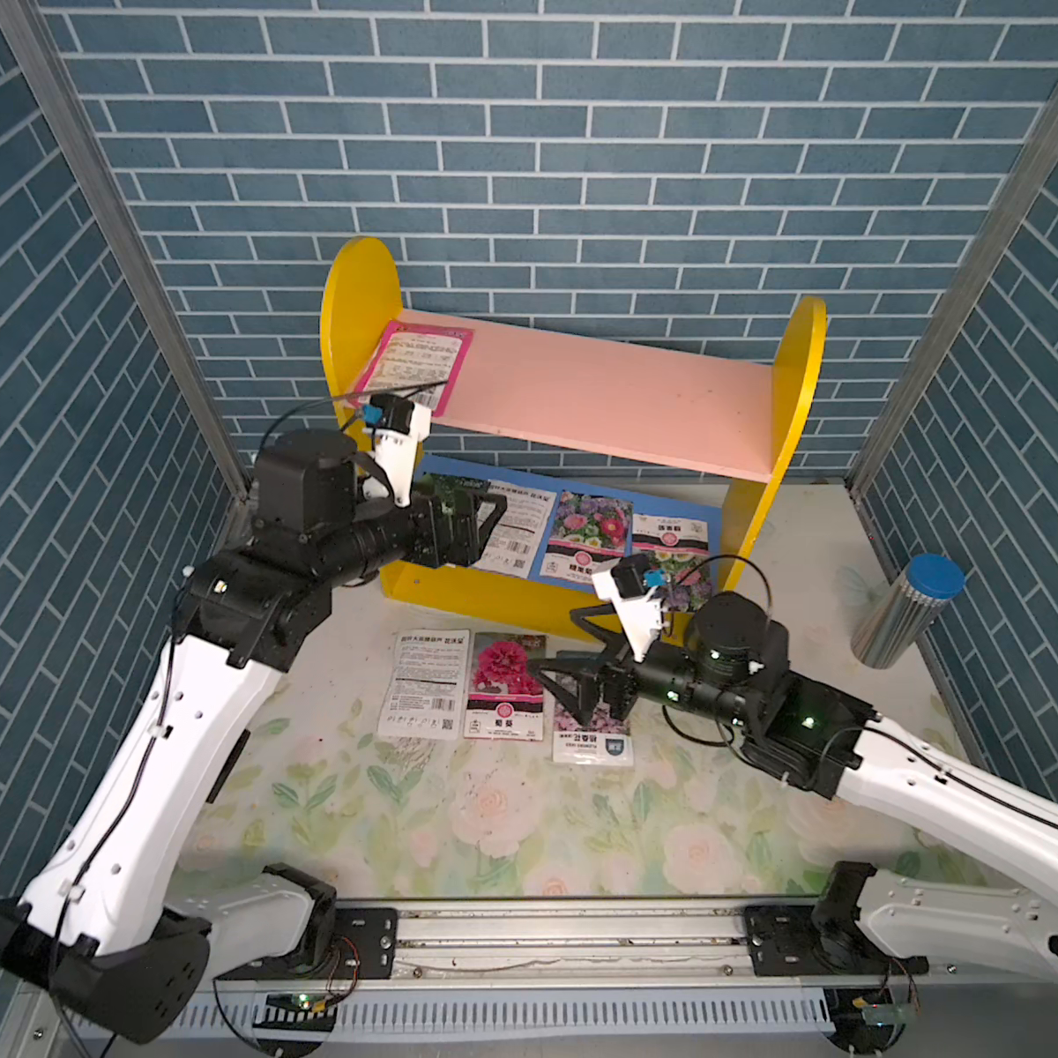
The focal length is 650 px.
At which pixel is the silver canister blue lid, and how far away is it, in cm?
(893, 631), 92.1 cm
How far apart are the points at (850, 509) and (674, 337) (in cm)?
49.1
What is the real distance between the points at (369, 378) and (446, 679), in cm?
45.4
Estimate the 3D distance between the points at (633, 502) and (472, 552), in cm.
50.1
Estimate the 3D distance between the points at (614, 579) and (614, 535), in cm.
38.8
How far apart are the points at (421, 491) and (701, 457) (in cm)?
30.0
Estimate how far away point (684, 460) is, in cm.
69.9
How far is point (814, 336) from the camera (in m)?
0.62
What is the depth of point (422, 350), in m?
0.80
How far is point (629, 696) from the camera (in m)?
0.60
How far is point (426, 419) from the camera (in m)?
0.57
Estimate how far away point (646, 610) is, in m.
0.59
